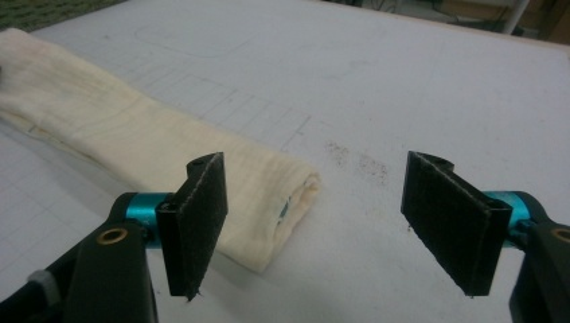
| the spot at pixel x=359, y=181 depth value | 19.7 cm. |
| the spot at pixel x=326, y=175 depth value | 20.0 cm. |
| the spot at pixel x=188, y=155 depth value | 20.2 cm. |
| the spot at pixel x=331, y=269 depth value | 15.4 cm. |
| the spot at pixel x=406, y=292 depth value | 14.6 cm. |
